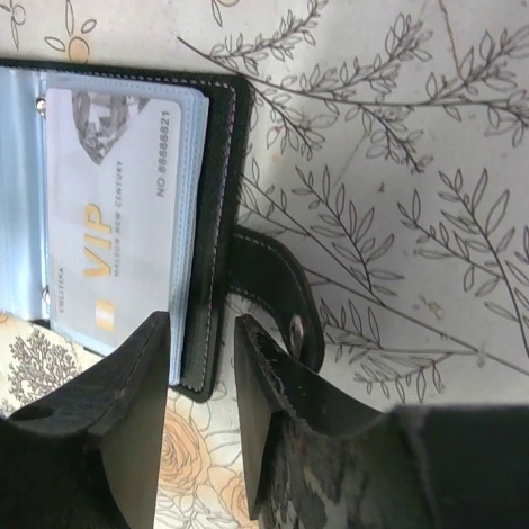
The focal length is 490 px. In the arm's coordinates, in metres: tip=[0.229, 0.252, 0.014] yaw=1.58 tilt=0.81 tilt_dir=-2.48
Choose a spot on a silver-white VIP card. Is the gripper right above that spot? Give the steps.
Silver-white VIP card: pixel (110, 129)
Spot straight below the gripper: (206, 320)
Offset right in the picture ≈ -0.031 m
Offset up in the picture ≈ 0.058 m
Picture right, in the arm's axes = (cos(yaw), sin(yaw)) = (cos(1.58), sin(1.58)) = (-0.009, 1.000)
Picture up, in the arm's axes = (-sin(yaw), cos(yaw)) = (-1.000, -0.009)
Move = offset right · picture right + offset up · picture up = -0.031 · (-0.009, 1.000) + 0.058 · (-1.000, -0.009) = (-0.058, -0.032) m
Target = tip + move = (0.229, 0.252) + (-0.058, -0.032) = (0.171, 0.220) m
Distance to move = √((-0.058)² + (-0.032)²) = 0.066 m
Lined up (within 0.02 m)? 0.066 ≥ 0.02, so no
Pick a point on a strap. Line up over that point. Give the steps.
Strap: pixel (267, 275)
Spot straight below the gripper: (206, 320)
Offset right in the picture ≈ 0.019 m
Offset up in the picture ≈ 0.017 m
Picture right, in the arm's axes = (cos(yaw), sin(yaw)) = (cos(1.58), sin(1.58)) = (-0.009, 1.000)
Picture up, in the arm's axes = (-sin(yaw), cos(yaw)) = (-1.000, -0.009)
Move = offset right · picture right + offset up · picture up = 0.019 · (-0.009, 1.000) + 0.017 · (-1.000, -0.009) = (-0.017, 0.019) m
Target = tip + move = (0.229, 0.252) + (-0.017, 0.019) = (0.212, 0.271) m
Distance to move = √((-0.017)² + 0.019²) = 0.025 m
Lined up before moving (within 0.02 m)? 0.025 ≥ 0.02, so no
